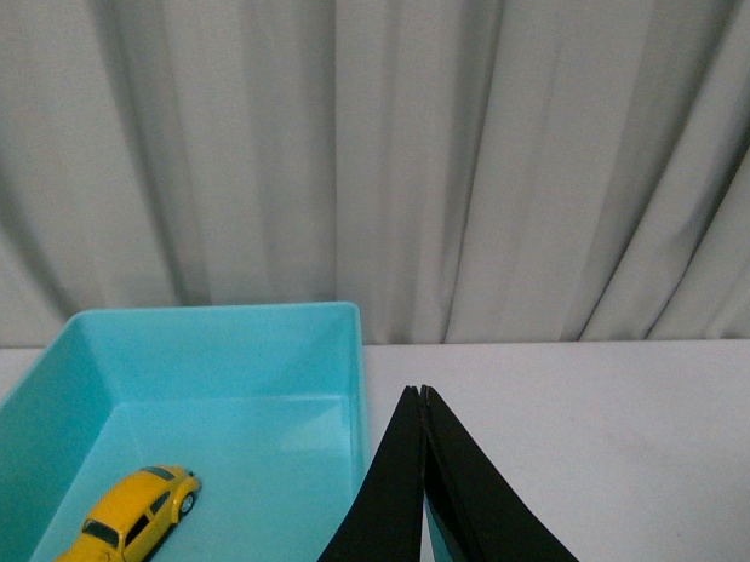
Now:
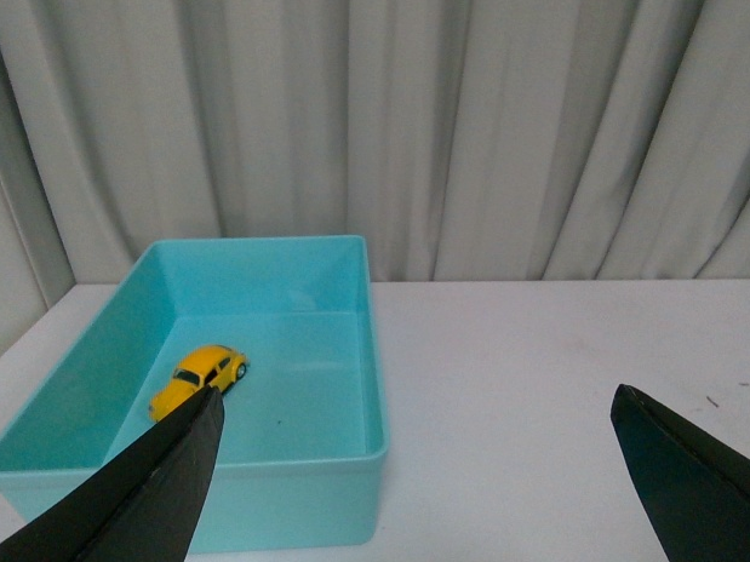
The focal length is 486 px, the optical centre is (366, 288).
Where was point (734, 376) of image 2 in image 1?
out of view
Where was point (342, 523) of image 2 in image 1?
hidden
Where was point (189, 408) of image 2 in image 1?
on the gripper
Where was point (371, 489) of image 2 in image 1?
hidden
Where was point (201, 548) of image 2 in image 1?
out of view
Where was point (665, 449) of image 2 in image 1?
on the gripper
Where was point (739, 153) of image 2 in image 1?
out of view
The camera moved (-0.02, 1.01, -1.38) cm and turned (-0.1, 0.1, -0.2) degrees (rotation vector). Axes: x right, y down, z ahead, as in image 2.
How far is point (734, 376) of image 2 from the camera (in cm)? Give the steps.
Match in image 1: out of view, so can't triangulate
Depth by eye ≈ 50.3 cm
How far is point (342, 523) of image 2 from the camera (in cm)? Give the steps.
Match in image 1: hidden, so can't triangulate
Depth by eye ≈ 32.0 cm
